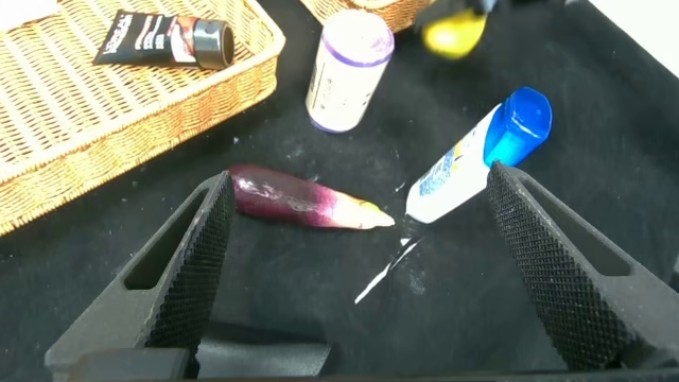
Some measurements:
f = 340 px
Q: In the camera image, is the blue cap at (520, 127) up or down from the eggplant?
a. down b. up
A: b
Q: From the camera's view, to reach the eggplant, which way must the blue cap at (520, 127) travel horizontally?
a. left b. right
A: a
Q: Is the blue cap at (520, 127) thinner than 0.071 m across?
a. Yes b. No
A: a
